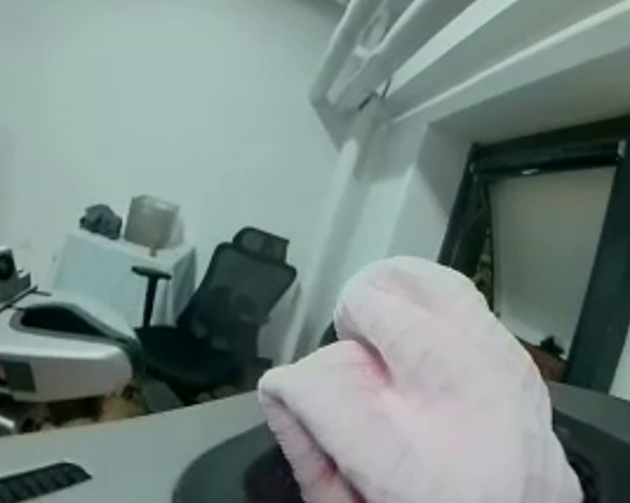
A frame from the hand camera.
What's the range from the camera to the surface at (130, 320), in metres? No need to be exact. The surface at (130, 320) is at a depth of 1.98 m.
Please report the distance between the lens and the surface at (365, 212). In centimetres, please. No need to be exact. The surface at (365, 212) sits 211 cm from the camera.
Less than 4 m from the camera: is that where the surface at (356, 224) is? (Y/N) Y
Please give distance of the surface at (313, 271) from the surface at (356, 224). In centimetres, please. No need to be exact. The surface at (356, 224) lies at a distance from the surface at (313, 271) of about 39 cm.
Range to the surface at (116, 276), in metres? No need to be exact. The depth of the surface at (116, 276) is 1.94 m.
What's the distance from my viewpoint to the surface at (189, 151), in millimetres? The camera sees the surface at (189, 151) at a depth of 2419 mm.
